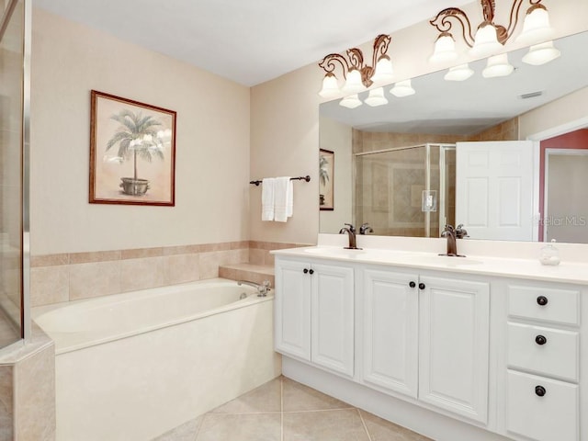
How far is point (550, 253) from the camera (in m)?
1.694
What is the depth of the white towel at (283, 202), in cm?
296.5
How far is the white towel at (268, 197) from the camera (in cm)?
306.4
